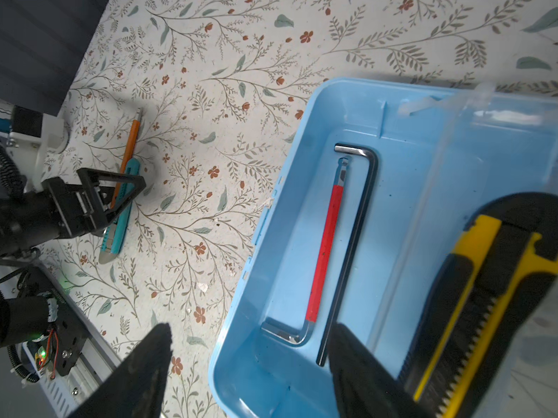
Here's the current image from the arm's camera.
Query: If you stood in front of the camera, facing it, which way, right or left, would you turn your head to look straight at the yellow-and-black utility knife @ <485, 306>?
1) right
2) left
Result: 2
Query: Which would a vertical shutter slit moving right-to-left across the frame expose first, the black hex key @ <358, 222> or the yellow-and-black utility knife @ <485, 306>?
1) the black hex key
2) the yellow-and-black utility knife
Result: 2
